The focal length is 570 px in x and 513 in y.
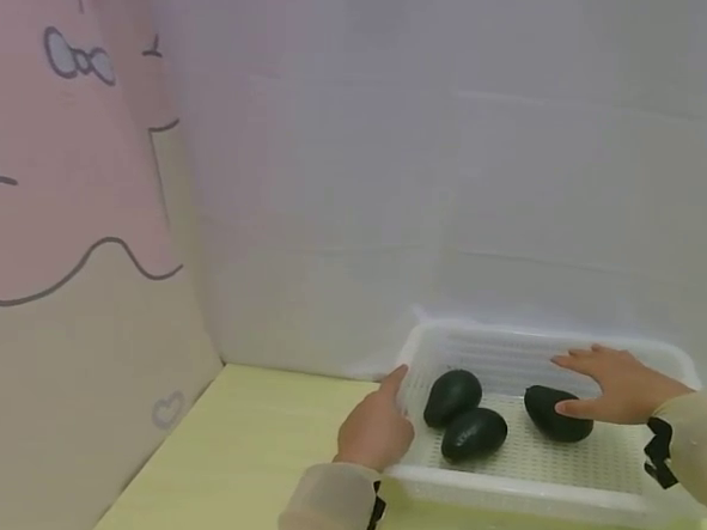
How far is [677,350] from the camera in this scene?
1.958ft

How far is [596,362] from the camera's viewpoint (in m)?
0.528

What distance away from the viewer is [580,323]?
63.0 centimetres

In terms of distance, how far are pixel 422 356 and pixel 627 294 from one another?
0.830 ft

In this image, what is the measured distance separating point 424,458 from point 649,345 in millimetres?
299

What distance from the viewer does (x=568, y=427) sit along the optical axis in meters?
0.618

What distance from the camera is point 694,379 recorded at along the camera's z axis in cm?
60.2

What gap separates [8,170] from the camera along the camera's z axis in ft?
1.661

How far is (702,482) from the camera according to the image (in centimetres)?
36.8

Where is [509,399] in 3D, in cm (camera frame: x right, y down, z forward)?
(19.0, 18.1, 66.5)

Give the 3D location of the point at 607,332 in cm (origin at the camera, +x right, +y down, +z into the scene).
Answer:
(29.3, 8.5, 62.0)

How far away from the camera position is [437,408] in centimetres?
66.3

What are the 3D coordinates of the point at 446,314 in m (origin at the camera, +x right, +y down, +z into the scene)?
(0.113, 0.066, 0.689)

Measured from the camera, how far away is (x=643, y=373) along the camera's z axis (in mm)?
476

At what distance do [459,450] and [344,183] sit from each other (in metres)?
0.358

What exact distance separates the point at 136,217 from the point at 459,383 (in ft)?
1.336

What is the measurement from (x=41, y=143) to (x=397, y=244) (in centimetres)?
34.3
